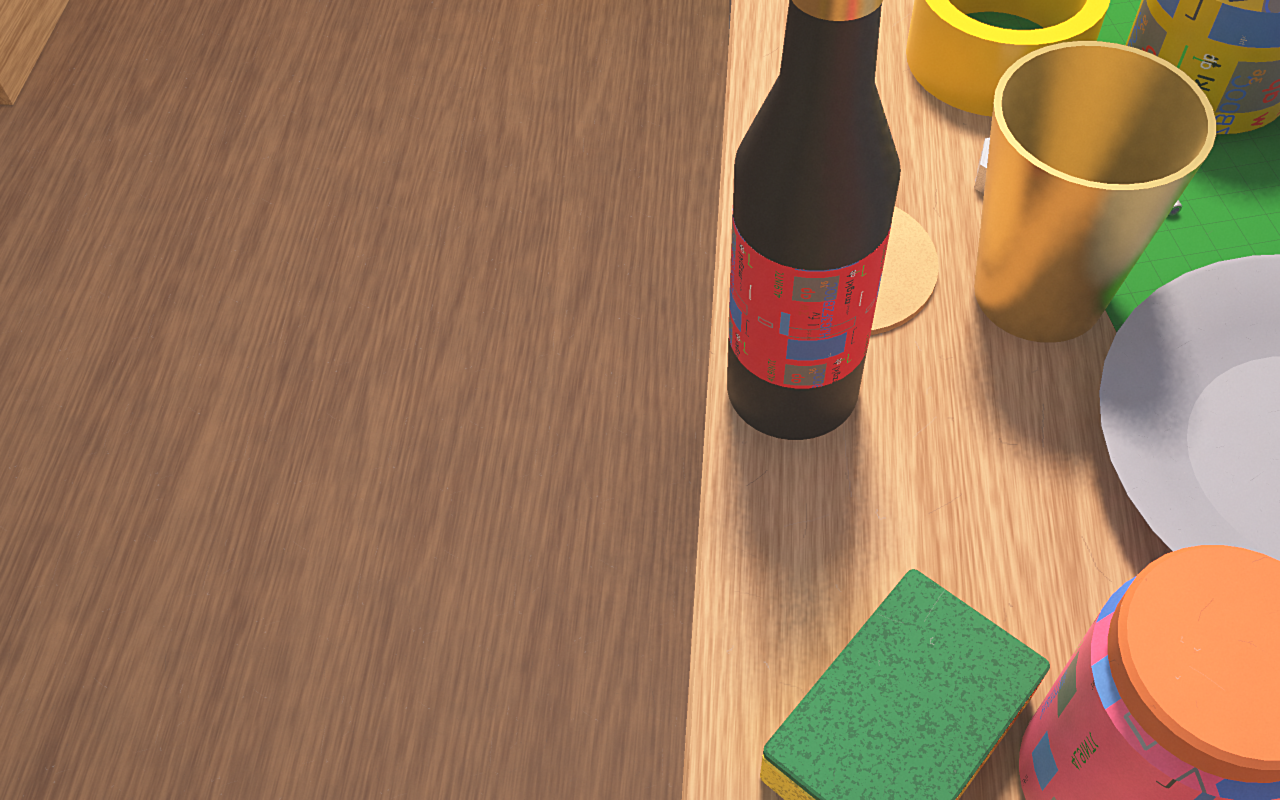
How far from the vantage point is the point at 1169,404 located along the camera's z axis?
21.04 inches

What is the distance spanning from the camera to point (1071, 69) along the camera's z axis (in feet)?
1.71

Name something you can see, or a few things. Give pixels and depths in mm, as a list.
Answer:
- sponge [905, 704]: 438 mm

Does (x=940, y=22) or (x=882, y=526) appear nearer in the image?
(x=882, y=526)

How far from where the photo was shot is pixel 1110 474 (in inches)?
20.69

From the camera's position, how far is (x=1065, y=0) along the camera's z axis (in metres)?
0.66

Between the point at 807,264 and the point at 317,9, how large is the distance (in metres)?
1.94

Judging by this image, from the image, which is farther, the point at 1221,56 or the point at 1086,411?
the point at 1221,56

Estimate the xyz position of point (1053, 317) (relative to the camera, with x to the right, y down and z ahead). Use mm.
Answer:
(184, -37, 547)

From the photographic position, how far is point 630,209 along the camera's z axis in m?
1.86

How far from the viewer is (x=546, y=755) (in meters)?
1.39

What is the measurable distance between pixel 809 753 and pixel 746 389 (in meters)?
0.16

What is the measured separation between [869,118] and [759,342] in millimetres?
113

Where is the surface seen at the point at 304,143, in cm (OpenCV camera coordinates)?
(-54.0, -41.3, 197.2)

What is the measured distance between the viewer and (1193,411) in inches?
21.13

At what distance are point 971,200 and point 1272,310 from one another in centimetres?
14.8

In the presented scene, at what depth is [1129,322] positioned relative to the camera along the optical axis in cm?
53.9

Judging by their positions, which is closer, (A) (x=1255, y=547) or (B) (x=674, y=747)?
(A) (x=1255, y=547)
